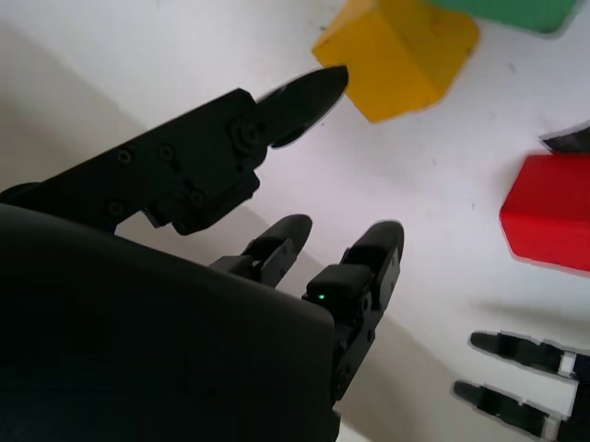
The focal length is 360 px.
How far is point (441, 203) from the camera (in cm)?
30.8
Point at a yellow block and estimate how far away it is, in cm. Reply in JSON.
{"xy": [395, 55], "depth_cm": 14.5}
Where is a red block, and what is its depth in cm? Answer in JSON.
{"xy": [554, 212], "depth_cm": 17.5}
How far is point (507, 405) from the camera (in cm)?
33.6
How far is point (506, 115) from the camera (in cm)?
19.6
